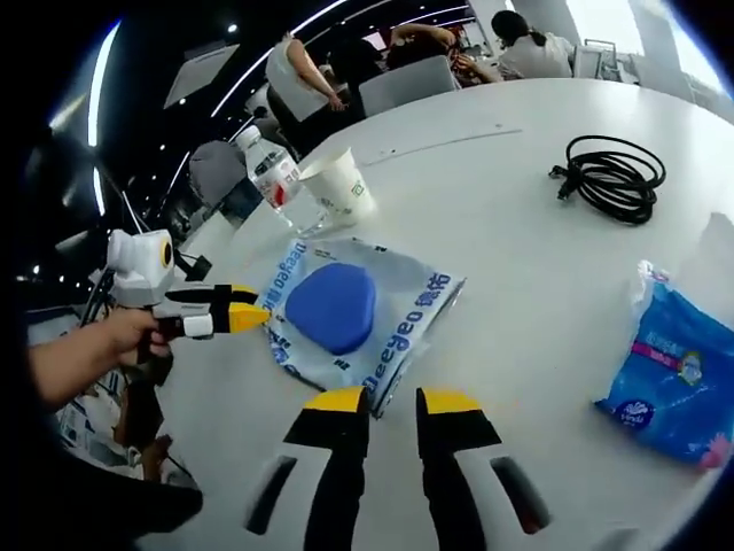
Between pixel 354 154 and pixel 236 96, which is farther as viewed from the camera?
pixel 236 96

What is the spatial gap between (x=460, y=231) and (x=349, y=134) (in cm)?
76.8

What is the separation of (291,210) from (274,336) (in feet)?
0.552

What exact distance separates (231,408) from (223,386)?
4.2cm

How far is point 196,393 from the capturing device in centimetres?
24.2

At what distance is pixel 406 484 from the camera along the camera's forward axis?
10.5 cm

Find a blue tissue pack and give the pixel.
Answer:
(677, 378)

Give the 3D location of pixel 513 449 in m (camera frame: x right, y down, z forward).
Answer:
(0.070, 0.093, 0.095)

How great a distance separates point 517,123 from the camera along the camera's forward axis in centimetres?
32.2

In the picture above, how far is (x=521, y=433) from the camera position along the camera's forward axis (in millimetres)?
99

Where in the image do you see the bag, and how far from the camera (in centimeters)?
(401, 327), 16.8 centimeters

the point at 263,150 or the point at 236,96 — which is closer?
the point at 263,150

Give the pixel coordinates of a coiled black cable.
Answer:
(614, 179)

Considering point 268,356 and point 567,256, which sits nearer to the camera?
point 567,256

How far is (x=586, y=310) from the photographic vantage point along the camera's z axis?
12.0cm

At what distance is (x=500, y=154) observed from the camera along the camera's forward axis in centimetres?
27.3

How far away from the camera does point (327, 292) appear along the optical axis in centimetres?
21.8

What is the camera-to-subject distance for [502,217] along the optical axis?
0.202 meters

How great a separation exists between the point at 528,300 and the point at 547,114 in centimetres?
43.5

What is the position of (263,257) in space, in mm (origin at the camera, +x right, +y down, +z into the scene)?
(-215, -39, 385)
